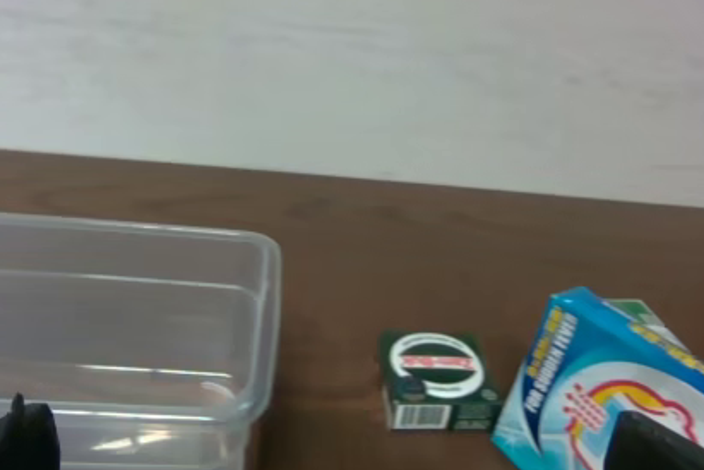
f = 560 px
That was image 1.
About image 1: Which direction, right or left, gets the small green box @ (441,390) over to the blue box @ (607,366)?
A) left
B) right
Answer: B)
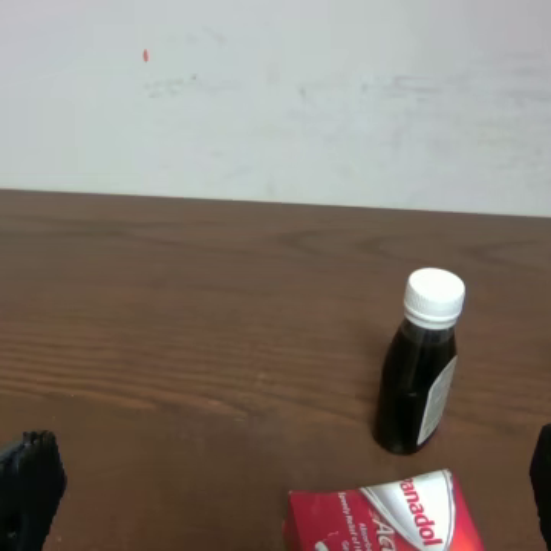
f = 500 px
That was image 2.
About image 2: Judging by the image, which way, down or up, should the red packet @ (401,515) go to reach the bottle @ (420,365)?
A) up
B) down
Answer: A)
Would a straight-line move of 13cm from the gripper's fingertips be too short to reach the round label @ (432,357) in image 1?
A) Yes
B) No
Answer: A)
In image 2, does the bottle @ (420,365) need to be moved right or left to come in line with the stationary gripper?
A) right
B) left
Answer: B)
